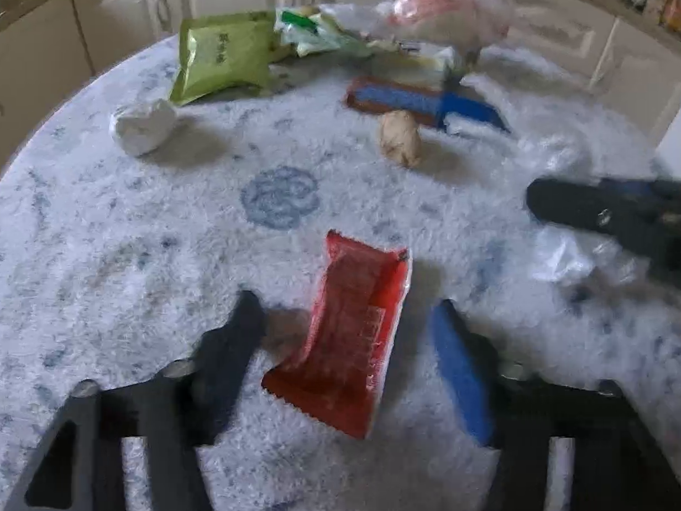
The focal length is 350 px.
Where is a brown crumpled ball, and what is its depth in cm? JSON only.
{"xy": [401, 137], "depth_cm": 18.2}
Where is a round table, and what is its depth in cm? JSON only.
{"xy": [97, 248], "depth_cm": 15.0}
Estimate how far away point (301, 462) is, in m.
0.098
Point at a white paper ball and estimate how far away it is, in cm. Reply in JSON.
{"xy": [143, 124], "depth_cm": 18.4}
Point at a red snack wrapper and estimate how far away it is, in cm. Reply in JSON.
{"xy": [351, 337], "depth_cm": 12.0}
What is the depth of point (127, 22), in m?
0.825
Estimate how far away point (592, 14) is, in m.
0.622
